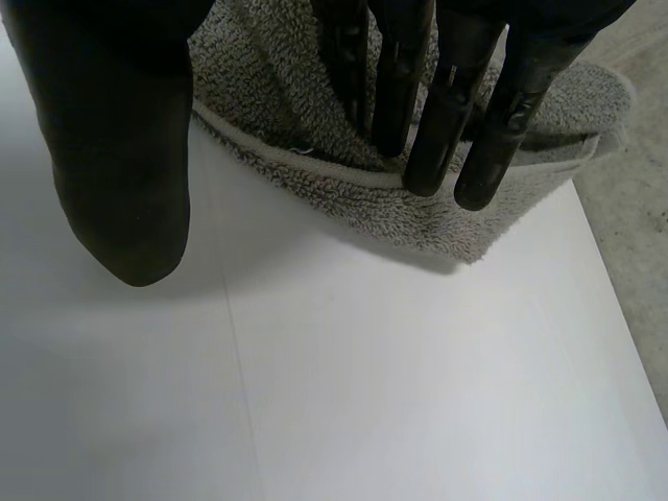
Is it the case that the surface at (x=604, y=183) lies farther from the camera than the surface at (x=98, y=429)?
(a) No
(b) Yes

(b)

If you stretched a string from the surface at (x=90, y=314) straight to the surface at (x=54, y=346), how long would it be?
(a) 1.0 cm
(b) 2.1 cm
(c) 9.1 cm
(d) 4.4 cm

(a)

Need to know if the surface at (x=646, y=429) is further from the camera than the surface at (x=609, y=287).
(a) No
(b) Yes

(a)

